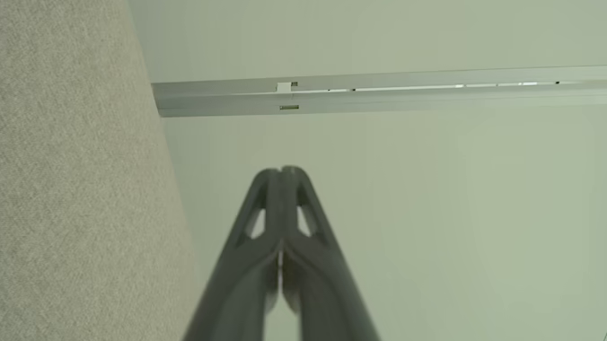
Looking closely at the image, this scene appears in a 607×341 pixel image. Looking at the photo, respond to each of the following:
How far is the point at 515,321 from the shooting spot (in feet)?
3.304

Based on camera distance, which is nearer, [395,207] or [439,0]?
[439,0]

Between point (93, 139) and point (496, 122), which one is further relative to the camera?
point (496, 122)

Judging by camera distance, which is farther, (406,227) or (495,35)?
(406,227)

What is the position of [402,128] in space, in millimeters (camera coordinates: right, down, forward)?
(171, -74, 775)

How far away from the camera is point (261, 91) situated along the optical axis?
0.750 meters

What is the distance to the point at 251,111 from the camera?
2.523ft

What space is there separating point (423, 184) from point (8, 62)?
0.737m

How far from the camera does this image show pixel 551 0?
0.639 meters

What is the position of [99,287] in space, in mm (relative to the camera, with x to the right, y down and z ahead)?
(-136, 78, 286)

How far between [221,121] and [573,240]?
0.709 metres

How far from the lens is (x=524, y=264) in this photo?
0.919 meters

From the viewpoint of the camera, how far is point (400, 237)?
89.9 centimetres

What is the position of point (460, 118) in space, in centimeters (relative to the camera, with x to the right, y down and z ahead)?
(26.0, -8.9, 75.1)

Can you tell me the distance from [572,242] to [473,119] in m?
0.354

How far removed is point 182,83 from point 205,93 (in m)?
0.043

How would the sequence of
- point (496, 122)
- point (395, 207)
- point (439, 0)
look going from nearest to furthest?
point (439, 0) < point (496, 122) < point (395, 207)

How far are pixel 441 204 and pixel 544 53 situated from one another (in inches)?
12.29

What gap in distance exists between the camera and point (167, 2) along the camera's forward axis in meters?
0.669

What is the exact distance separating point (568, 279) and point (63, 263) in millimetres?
987

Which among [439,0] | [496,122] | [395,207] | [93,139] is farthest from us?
[395,207]

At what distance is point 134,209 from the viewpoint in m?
0.350

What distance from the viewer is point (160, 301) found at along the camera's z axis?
0.405 meters
